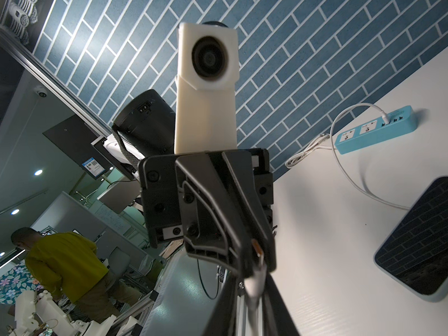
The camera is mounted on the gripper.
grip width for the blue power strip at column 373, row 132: 52 millimeters.
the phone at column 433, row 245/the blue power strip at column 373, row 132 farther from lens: The blue power strip.
